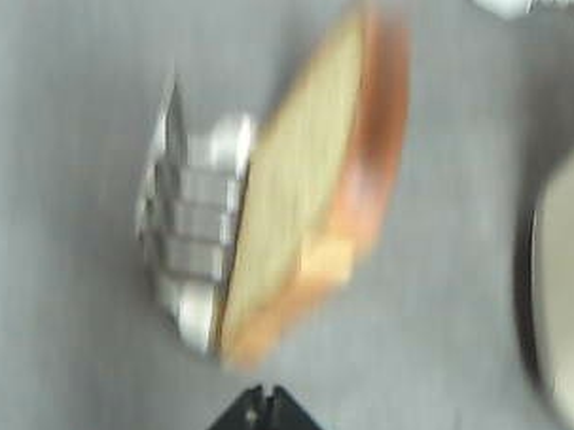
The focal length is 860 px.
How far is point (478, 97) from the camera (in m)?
0.487
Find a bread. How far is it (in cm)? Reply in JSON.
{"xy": [328, 154], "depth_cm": 29.7}
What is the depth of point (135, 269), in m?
0.403
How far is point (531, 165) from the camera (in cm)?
47.2
